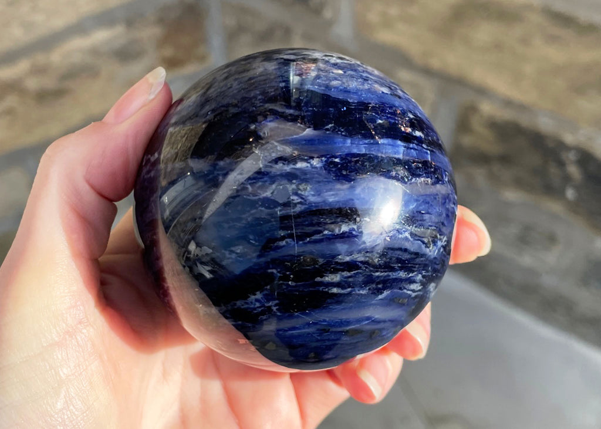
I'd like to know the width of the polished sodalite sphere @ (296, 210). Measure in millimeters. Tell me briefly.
Somewhere near 76 mm.
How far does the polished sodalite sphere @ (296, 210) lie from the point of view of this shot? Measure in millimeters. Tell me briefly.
203 mm, roughly.
